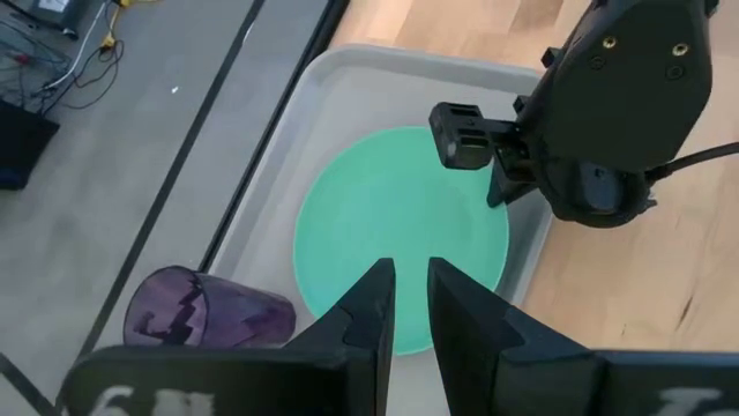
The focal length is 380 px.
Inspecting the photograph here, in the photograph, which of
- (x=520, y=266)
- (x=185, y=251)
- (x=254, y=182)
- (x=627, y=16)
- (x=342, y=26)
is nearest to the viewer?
(x=627, y=16)

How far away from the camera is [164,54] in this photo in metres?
2.12

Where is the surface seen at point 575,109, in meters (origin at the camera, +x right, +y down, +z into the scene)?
(0.096, -0.049, 0.176)

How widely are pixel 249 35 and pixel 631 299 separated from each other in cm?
206.3

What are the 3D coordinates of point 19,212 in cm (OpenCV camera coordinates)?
(-212.5, 0.2, 222.2)

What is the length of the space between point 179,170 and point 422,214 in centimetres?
176.3

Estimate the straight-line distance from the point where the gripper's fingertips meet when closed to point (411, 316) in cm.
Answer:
29.8

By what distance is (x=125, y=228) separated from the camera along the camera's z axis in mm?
1878

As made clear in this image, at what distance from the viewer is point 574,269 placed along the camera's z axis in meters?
0.36

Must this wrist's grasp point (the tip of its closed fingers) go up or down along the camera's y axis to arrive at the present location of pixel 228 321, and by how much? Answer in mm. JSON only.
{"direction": "down", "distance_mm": 78}

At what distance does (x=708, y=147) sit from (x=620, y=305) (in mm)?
171

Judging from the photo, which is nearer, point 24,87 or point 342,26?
point 342,26

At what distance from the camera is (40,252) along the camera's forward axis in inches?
81.53

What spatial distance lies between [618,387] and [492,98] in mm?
444

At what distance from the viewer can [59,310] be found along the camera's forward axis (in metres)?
1.91

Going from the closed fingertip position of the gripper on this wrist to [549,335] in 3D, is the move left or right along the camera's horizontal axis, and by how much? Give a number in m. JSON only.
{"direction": "right", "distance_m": 0.020}

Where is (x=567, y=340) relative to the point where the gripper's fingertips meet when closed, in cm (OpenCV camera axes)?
(2.2, 0.2, -4.8)

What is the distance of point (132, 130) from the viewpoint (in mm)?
2046

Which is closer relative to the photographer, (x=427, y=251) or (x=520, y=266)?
(x=520, y=266)

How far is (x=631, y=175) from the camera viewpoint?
0.774 feet

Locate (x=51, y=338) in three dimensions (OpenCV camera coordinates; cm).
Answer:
(-163.6, 64.3, 188.3)

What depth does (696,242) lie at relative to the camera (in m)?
0.33

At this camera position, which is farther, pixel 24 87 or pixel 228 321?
pixel 24 87

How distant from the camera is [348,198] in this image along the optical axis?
459mm

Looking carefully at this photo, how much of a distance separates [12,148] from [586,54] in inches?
113.40

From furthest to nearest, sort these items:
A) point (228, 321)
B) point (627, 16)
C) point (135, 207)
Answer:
point (135, 207)
point (228, 321)
point (627, 16)

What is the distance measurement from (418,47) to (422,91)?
0.07m
